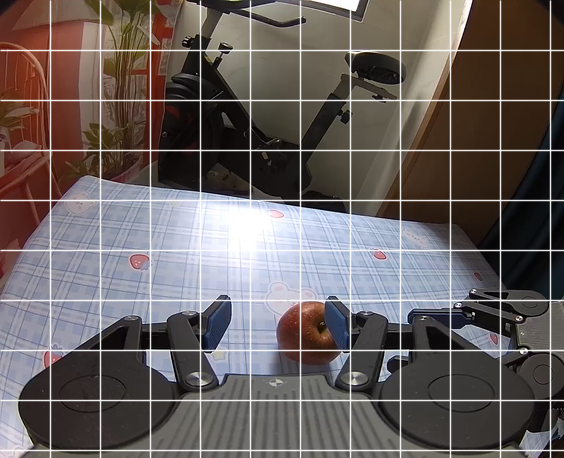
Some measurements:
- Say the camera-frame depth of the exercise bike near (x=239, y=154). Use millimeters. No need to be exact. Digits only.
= 1047
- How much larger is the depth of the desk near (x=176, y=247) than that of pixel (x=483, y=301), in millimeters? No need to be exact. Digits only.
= 135
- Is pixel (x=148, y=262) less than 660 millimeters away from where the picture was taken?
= Yep.
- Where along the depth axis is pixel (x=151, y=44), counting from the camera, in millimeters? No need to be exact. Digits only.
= 632
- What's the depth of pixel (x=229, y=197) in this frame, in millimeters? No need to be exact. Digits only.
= 438
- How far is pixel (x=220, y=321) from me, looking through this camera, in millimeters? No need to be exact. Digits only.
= 114
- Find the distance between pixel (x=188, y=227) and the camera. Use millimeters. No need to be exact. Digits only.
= 350
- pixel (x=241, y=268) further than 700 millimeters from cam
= Nope.
